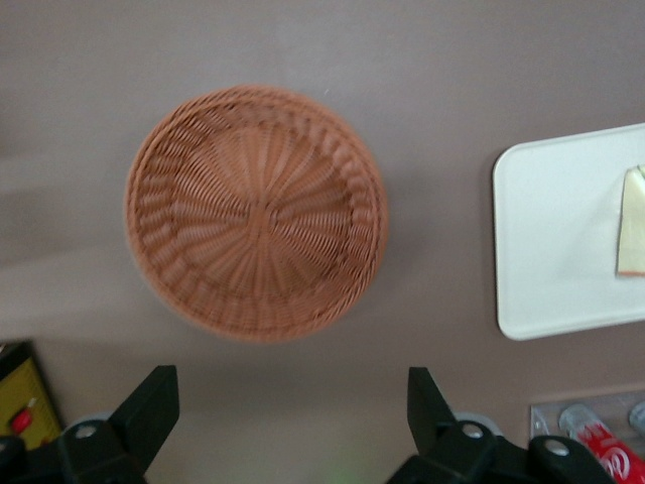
camera to the surface at (x=337, y=59) distance pls
Reply in plain English.
That's 439 millimeters.

What's the z-distance of the surface at (x=66, y=212) from the camera? Reply in plain English.
I'd say 482 millimeters.

Which has the lower depth value, the surface at (x=21, y=234) or the surface at (x=498, y=398)? Reply in plain English.
That would be the surface at (x=21, y=234).

Can you tell if the surface at (x=366, y=241) is closer to the camera than the surface at (x=405, y=346)? Return a boolean.
true

